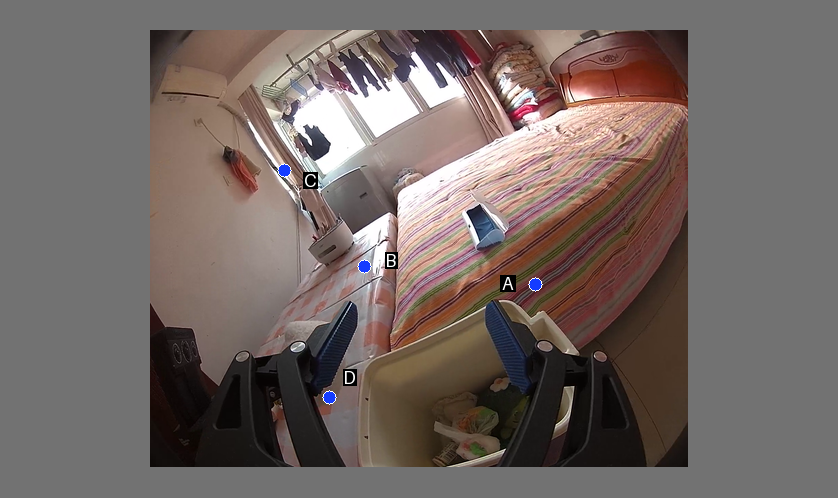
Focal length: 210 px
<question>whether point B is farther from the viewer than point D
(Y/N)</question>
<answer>Y</answer>
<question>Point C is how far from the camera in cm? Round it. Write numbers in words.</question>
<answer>One hundred fifty centimetres</answer>
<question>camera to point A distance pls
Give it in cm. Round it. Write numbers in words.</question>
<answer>Twenty-eight centimetres</answer>
